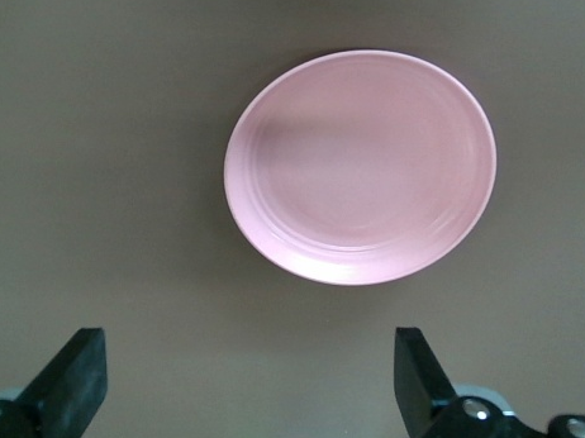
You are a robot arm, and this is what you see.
The pink plate @ (361, 157) left or right of gripper?
Right

Suppose the gripper extends 43cm forward. Do the fingertips end up beyond the point level with the pink plate @ (361, 157)?
Yes

